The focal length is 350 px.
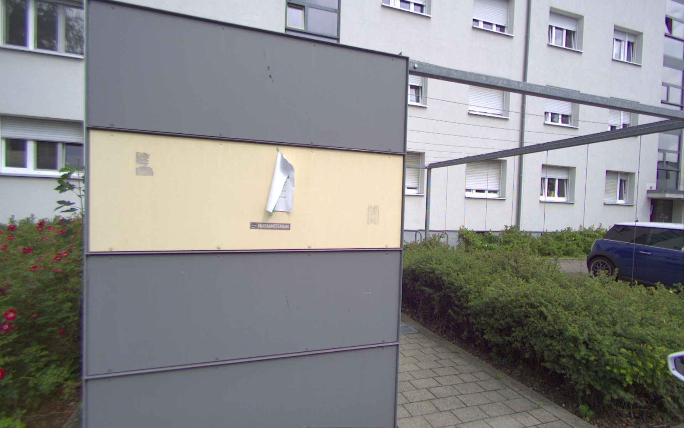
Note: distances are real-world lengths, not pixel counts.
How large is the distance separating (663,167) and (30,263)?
72.7 ft

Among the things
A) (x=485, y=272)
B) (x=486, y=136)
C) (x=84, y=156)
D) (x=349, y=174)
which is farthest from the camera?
(x=486, y=136)

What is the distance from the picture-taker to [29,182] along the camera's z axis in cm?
818

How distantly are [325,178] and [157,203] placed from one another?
2.79 feet

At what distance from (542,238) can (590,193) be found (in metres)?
4.42

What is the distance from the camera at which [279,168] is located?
2093 millimetres

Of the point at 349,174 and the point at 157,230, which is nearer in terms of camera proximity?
the point at 157,230

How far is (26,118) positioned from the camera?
328 inches

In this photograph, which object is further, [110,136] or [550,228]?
[550,228]

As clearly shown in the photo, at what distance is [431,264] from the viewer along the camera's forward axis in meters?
4.48

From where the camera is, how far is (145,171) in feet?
5.49

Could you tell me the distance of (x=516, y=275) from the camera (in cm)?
407

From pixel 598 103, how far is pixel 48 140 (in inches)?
430

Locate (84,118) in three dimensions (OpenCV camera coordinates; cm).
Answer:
(-115, -41, 154)

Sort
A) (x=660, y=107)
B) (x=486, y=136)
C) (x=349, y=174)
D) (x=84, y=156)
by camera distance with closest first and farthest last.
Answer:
(x=84, y=156)
(x=349, y=174)
(x=660, y=107)
(x=486, y=136)

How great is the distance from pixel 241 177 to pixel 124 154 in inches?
20.2

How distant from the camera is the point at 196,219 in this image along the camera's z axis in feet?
5.50

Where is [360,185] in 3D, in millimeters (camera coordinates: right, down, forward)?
(91, -175, 2038)

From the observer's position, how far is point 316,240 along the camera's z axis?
1.89m

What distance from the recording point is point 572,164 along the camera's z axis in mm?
13854

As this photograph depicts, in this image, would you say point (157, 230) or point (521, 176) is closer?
point (157, 230)

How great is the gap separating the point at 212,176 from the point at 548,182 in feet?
54.5

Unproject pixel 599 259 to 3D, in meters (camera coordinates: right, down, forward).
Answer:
(5.79, 0.93, 7.98)
